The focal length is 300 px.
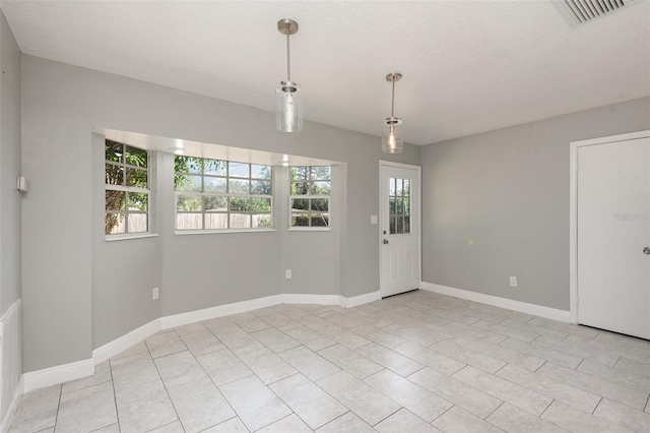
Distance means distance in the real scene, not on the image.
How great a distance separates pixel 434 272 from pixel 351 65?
384 cm

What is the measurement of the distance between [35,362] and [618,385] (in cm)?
449

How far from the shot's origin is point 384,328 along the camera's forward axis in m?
3.48

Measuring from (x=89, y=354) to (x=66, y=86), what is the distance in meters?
2.21

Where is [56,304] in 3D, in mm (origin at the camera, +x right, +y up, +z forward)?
(-2127, -696, 2365)

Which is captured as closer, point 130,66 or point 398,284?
point 130,66

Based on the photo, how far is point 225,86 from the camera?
288 cm

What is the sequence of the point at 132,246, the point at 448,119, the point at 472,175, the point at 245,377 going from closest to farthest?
the point at 245,377, the point at 132,246, the point at 448,119, the point at 472,175

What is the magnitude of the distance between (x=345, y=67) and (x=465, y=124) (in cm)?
234

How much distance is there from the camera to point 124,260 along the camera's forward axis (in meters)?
2.96

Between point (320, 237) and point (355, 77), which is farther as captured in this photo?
point (320, 237)

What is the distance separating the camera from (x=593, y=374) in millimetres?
2469

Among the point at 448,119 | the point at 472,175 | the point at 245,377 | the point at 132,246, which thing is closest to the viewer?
the point at 245,377

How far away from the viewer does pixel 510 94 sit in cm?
302

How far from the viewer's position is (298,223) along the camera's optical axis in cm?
447

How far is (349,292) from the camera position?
168 inches

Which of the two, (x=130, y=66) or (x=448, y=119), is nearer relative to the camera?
(x=130, y=66)

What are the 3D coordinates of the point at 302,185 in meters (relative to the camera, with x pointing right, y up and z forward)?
(-0.34, 0.47, 4.48)

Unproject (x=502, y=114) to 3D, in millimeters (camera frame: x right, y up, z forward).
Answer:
(2157, 1242, 3635)

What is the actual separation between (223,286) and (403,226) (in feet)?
9.80

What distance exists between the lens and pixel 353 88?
9.54ft

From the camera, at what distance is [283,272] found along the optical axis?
4.41 metres

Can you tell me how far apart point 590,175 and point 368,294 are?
311 cm
